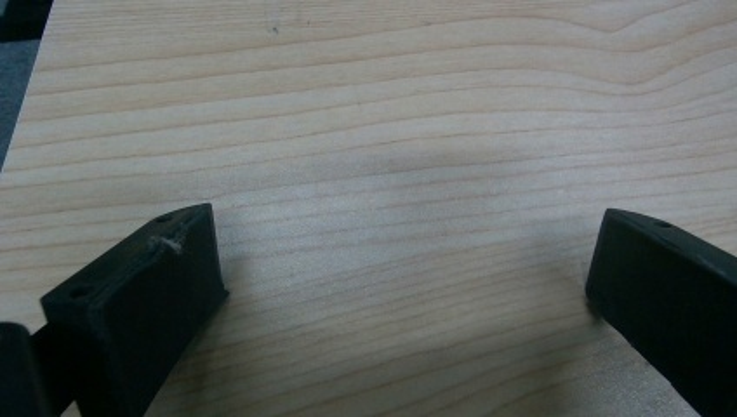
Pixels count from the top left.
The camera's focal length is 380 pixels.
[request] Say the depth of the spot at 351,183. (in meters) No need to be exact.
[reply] Around 0.11 m.
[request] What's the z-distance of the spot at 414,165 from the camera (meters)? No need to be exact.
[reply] Around 0.11 m.
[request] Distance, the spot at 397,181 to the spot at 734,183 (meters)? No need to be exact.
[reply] Around 0.10 m.
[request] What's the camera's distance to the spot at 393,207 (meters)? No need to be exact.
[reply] Around 0.11 m.
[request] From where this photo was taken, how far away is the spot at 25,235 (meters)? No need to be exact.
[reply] Around 0.10 m.
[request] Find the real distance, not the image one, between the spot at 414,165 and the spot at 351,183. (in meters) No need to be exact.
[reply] Around 0.02 m.
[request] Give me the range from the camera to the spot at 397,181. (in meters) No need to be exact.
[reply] Around 0.11 m.
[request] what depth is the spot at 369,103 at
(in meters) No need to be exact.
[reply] Around 0.12 m.
